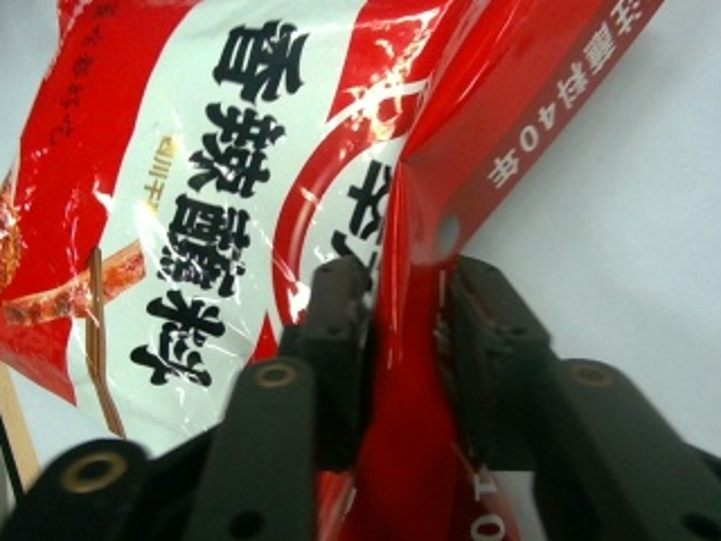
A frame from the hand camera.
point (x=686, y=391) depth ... 11 cm.
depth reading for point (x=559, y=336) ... 12 cm.
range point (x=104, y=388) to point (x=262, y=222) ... 7 cm.
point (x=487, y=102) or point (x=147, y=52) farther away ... Point (x=147, y=52).
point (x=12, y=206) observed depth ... 16 cm.
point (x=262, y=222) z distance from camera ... 14 cm.
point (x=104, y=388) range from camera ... 15 cm.
